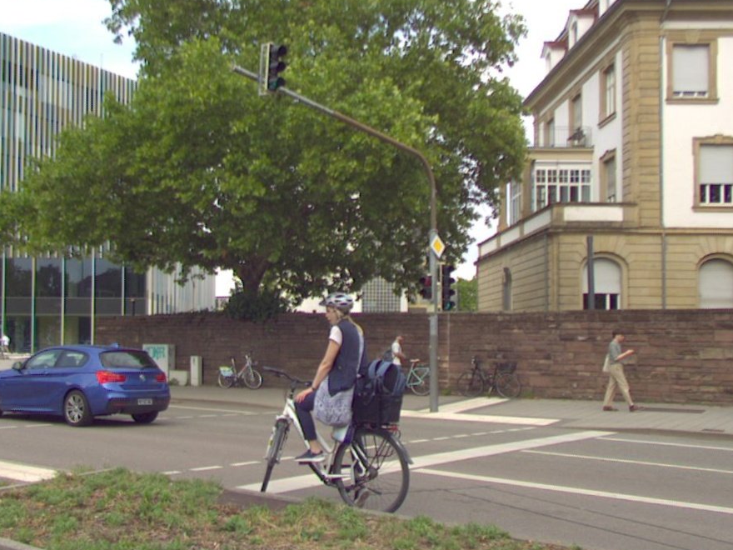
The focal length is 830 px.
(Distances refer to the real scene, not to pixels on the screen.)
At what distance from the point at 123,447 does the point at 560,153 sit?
3302cm

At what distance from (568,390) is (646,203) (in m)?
16.0

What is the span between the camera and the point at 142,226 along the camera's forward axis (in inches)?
978

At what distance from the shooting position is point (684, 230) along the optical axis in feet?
116

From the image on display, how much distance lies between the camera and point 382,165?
19717 millimetres

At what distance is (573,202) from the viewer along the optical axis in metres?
43.9

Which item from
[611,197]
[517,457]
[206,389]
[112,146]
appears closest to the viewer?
[517,457]

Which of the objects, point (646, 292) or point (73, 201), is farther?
point (646, 292)

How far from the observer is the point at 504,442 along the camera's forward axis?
13.5 m

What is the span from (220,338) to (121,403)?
45.2 feet

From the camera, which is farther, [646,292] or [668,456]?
[646,292]

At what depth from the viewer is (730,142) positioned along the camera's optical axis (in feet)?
119

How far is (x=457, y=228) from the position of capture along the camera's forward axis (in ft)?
98.2

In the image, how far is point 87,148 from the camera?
25.3 metres

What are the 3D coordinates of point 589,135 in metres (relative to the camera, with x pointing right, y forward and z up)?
(10.34, 41.18, 6.36)

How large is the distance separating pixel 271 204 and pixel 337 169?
3.10 m

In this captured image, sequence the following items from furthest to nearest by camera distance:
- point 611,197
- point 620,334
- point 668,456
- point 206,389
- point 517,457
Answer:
point 611,197
point 620,334
point 206,389
point 668,456
point 517,457

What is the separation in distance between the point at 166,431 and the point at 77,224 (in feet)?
35.1

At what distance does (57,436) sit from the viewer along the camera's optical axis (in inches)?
482

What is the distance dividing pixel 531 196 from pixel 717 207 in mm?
8007

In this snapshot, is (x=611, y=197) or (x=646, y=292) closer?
(x=646, y=292)

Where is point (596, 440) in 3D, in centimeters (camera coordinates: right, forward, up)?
(380, 1439, -271)

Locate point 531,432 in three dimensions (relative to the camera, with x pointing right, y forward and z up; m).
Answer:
(2.97, 15.61, -2.82)
